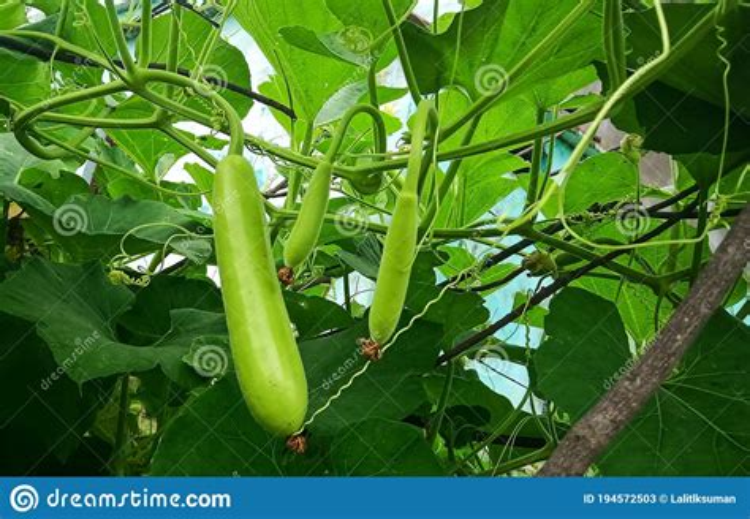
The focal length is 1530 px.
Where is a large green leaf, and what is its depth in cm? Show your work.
Location: (383, 451)
Edge pixels: (331, 448), (435, 456)
Size in pixels = sqrt((435 - 331)^2 + (456 - 448)^2) = 104 px
Physical size: about 14.4 cm
Depth = focal length * physical size / size in pixels = 1530 * 14.4 / 104 = 211.8 cm
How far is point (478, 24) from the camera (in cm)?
206.8
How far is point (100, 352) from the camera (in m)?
2.072
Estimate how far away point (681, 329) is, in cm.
166.5
